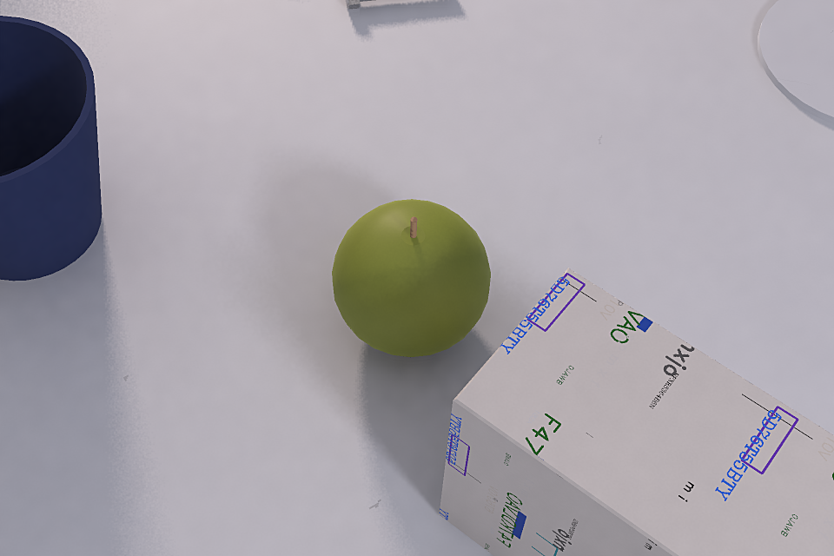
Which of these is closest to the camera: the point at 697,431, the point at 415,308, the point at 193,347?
the point at 697,431

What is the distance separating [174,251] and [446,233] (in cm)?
13.3

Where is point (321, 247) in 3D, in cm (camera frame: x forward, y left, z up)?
(48.7, 4.2, 1.4)

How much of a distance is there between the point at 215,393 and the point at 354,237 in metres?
0.086

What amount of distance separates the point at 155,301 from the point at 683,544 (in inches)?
9.86

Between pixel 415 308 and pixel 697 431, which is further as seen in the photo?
pixel 415 308

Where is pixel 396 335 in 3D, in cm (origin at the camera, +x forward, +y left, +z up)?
(42.2, 0.8, -2.2)

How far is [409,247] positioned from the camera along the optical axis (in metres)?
0.417

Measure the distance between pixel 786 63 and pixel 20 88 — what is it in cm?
36.4

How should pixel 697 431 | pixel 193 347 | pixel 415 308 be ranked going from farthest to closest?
1. pixel 193 347
2. pixel 415 308
3. pixel 697 431

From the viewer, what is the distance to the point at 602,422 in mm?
337

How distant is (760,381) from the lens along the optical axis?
1.495ft

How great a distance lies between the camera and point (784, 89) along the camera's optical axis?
54.4 cm

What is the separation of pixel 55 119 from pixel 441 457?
0.222 meters

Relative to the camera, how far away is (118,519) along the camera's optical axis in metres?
0.415

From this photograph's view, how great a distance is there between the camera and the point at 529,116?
0.533m

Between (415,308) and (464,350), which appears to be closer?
(415,308)

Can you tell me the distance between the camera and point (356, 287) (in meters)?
0.421

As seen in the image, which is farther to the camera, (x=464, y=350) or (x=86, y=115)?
(x=464, y=350)

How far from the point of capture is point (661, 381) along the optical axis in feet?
1.135

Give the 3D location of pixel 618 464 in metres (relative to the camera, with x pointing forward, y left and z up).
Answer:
(0.330, -0.060, -0.056)

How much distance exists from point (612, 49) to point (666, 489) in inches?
11.63

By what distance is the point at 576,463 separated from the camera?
33.0 cm
